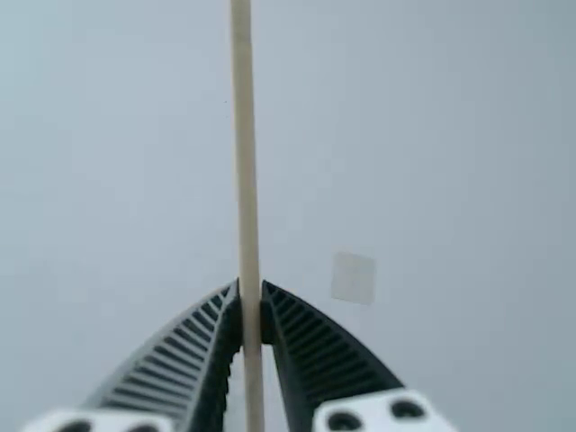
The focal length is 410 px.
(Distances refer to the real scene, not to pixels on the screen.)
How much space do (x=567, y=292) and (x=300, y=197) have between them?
1.261ft

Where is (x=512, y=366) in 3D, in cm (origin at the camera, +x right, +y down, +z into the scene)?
(29.0, 19.1, 52.2)

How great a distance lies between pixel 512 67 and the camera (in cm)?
54.6

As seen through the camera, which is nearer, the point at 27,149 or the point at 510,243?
the point at 27,149

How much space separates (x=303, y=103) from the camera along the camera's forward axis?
0.497 metres

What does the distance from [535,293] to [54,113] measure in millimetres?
623

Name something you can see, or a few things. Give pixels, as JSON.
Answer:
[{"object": "single chopstick", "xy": [240, 162]}]

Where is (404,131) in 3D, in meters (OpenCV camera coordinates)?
(0.150, -0.109, 0.518)

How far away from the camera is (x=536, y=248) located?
541 mm

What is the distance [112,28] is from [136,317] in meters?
0.325

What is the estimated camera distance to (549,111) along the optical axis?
0.552 m

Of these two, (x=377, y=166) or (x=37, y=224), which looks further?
(x=377, y=166)

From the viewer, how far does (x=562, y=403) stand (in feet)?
1.745

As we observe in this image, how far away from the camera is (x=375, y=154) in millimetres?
510

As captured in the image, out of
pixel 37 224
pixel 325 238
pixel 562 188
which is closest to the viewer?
pixel 37 224

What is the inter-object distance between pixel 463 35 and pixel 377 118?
0.168 m

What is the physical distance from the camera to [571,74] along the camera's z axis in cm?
55.9

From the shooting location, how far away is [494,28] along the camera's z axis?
0.545 metres
